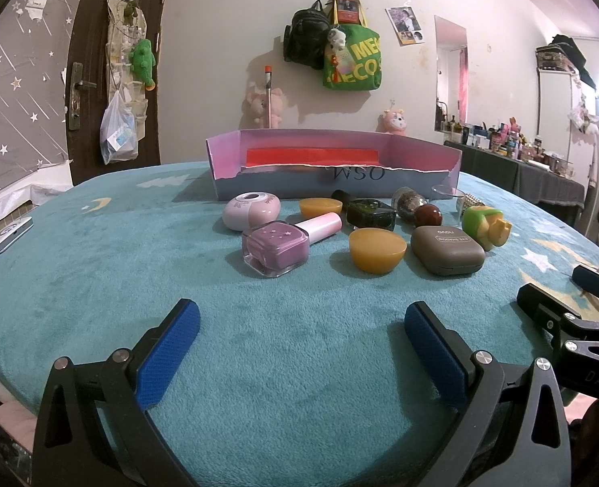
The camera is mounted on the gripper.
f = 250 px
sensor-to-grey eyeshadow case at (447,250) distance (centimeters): 13.6
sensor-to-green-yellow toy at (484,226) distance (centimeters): 15.8
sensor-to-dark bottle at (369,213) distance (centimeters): 18.6
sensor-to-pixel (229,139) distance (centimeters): 34.5
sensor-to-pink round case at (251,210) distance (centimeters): 19.0
